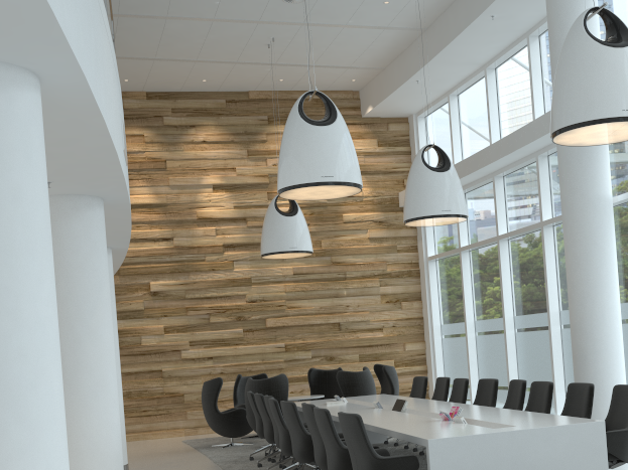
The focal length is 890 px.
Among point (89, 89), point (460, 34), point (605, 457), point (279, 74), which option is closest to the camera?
point (89, 89)

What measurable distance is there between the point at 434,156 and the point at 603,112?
36.7 feet

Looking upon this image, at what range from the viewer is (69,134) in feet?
21.3

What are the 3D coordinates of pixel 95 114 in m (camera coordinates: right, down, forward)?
(-1.39, -0.76, 6.03)

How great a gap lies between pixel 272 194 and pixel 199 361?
361cm

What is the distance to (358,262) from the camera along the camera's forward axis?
18250 millimetres

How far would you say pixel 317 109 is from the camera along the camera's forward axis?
18.6 metres

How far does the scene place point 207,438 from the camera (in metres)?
16.3

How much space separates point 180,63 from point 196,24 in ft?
6.28

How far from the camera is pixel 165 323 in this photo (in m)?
17.5

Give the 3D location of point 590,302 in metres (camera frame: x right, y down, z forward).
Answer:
(3.50, 0.84, 11.08)

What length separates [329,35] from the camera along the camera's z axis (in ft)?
50.8

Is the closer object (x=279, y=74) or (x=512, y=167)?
(x=512, y=167)

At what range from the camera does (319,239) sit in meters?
18.2

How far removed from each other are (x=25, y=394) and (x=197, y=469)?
748cm

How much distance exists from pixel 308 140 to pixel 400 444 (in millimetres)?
5526

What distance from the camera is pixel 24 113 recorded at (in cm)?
502

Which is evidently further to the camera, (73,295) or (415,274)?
(415,274)

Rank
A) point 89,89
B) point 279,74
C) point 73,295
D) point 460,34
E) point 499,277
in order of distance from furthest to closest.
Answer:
1. point 279,74
2. point 499,277
3. point 460,34
4. point 73,295
5. point 89,89

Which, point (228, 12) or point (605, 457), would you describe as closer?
point (605, 457)

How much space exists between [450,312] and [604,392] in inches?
267

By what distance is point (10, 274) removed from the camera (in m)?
4.79

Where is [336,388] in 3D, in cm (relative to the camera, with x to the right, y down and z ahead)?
(40, 281, 1619)
